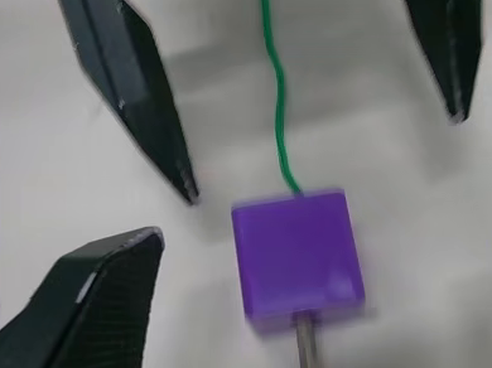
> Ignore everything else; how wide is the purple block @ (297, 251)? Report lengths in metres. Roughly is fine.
0.03 m
